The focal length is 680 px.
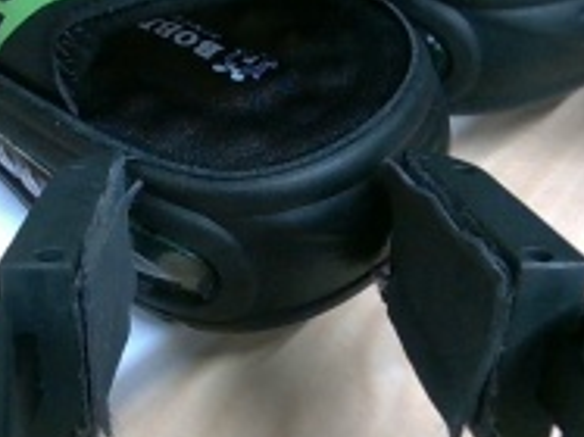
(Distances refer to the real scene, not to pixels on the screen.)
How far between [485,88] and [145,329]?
8.5 centimetres

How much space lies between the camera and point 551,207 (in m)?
0.158

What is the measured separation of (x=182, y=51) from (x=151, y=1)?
14 mm

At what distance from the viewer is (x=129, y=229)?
0.098 metres

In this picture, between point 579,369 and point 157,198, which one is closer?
point 579,369

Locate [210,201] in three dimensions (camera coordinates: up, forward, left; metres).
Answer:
(0.003, 0.101, 0.012)

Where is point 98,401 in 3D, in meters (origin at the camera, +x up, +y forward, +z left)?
(-0.022, 0.078, 0.023)

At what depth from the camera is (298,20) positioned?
0.124 meters

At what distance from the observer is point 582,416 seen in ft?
0.244

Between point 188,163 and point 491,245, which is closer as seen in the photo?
point 491,245

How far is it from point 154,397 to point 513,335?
0.071 meters

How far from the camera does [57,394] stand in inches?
2.94

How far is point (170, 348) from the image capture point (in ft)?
0.423

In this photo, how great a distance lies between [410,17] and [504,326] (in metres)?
0.079

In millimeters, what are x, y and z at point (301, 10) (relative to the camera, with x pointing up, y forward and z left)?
(38, 126, -1)

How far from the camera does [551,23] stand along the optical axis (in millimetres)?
136

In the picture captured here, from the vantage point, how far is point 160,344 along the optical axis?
0.129 meters

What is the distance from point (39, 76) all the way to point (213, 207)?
1.56 inches

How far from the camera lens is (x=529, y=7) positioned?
134 mm

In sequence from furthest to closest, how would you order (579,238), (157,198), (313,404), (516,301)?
(579,238) → (313,404) → (157,198) → (516,301)

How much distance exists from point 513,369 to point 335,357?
0.056m

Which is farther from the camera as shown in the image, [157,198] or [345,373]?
[345,373]

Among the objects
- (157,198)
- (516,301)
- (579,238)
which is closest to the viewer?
(516,301)
